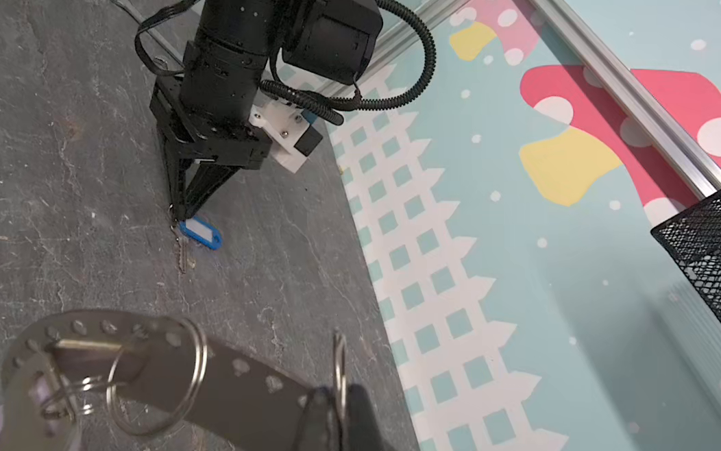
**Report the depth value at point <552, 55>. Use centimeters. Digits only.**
68.9

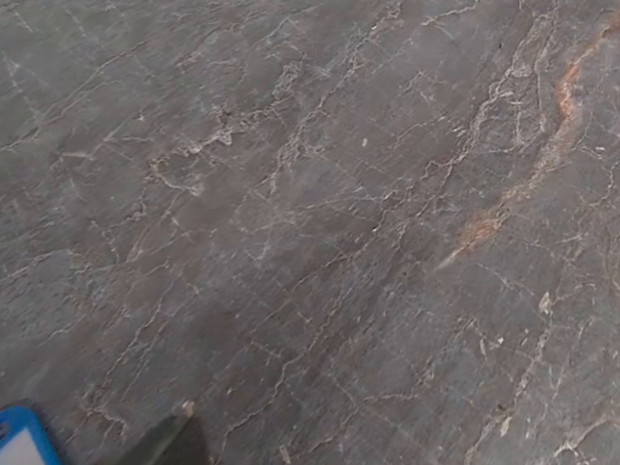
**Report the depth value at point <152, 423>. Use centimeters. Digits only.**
25.9

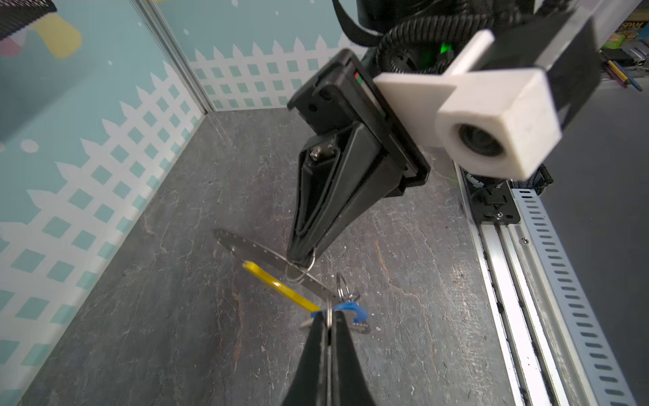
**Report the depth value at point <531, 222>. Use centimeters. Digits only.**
38.9

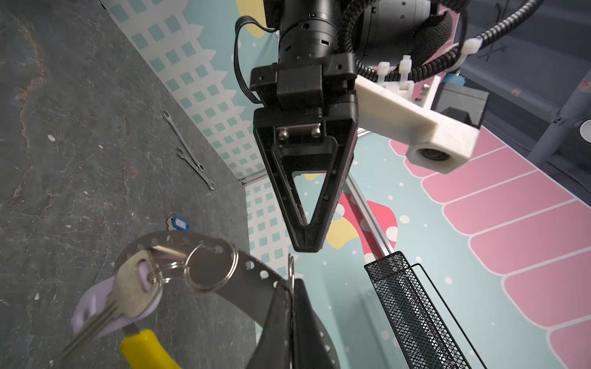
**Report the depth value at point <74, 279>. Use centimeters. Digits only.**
23.1

